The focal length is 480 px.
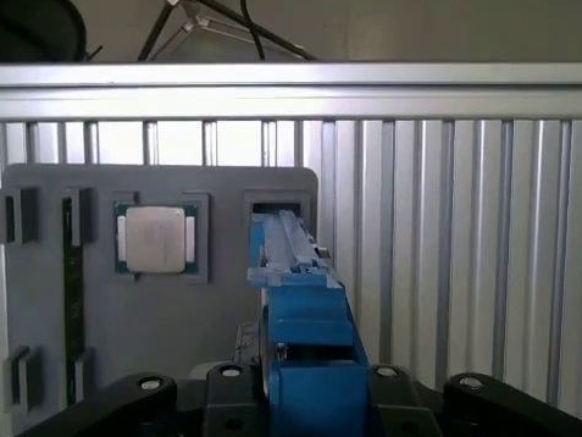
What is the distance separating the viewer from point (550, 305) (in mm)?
348

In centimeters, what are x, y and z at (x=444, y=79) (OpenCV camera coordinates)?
(10.2, -9.2, 32.0)

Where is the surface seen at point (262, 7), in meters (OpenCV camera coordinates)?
(-0.065, -0.487, 1.077)

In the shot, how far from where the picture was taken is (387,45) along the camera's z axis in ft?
3.649

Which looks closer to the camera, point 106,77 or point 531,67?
point 106,77

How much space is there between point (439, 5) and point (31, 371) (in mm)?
1126

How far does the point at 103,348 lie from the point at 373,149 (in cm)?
22.8

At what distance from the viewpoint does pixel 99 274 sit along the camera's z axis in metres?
0.313

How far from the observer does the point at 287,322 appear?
0.108 meters

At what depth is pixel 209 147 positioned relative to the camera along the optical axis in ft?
1.033

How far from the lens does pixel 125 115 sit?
1.008 feet

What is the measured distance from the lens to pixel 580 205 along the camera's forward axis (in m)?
0.340

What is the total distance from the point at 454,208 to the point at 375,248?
0.060 metres

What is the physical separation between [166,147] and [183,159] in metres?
0.014

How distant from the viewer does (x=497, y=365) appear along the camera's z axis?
35.1 centimetres

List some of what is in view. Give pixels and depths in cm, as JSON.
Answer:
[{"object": "small square silver chip", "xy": [156, 238], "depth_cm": 29.9}]

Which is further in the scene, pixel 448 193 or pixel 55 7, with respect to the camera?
pixel 55 7
